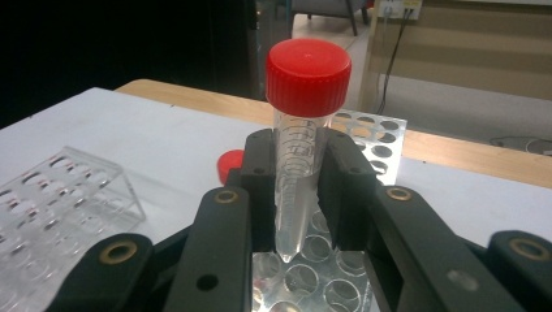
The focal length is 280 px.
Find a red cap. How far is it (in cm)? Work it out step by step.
Position in the image: (307, 61)
Opposite edges: (267, 78), (348, 78)
Size in pixels = 348 - 267 = 81 px
True size ≈ 1.7 cm
Distance from the camera = focal length · true size / size in pixels = 280 · 1.7 / 81 = 5.9 cm
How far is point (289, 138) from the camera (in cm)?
7.0
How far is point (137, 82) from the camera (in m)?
0.62
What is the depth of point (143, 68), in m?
1.17
